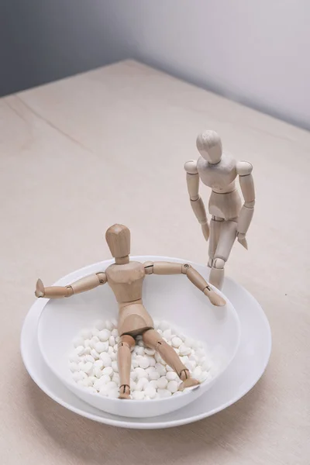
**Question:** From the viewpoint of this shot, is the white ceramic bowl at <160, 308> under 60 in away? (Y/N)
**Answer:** Y

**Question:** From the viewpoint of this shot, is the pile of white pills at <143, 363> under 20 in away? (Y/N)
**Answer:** N

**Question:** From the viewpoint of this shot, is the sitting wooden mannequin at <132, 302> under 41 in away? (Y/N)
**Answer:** Y

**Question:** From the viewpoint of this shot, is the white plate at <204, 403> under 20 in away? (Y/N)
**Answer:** N

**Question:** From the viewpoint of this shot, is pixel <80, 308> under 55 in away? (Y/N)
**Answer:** Y

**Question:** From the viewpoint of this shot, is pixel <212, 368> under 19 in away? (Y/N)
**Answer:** N

